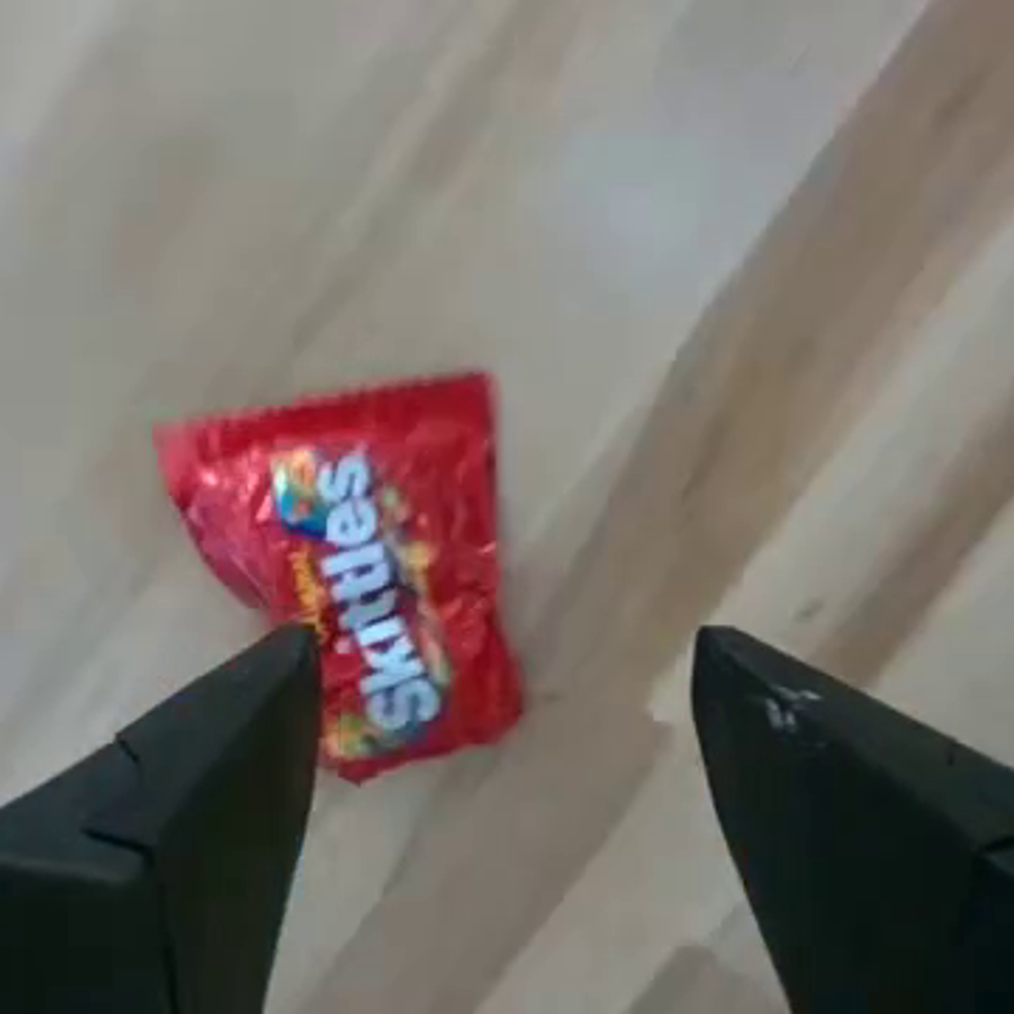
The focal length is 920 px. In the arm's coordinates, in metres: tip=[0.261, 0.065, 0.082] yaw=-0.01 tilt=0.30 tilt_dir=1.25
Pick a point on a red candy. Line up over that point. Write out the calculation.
Red candy: at (364, 576)
Going straight down, the gripper lands at: (448, 580)
Error right in the picture ≈ -0.017 m
Error up in the picture ≈ 0.002 m
Picture right, in the arm's axes = (cos(yaw), sin(yaw)) = (cos(-0.01), sin(-0.01)) = (1.000, -0.010)
Picture up, in the arm's axes = (-sin(yaw), cos(yaw)) = (0.010, 1.000)
Move = error right × picture right + error up × picture up = -0.017 × (1.000, -0.010) + 0.002 × (0.010, 1.000) = (-0.017, 0.002) m
Goal = tip + move = (0.261, 0.065) + (-0.017, 0.002) = (0.244, 0.067) m
Distance to move = √((-0.017)² + 0.002²) = 0.017 m
Lined up to begin with (within 0.02 m)? 0.017 < 0.02, so yes
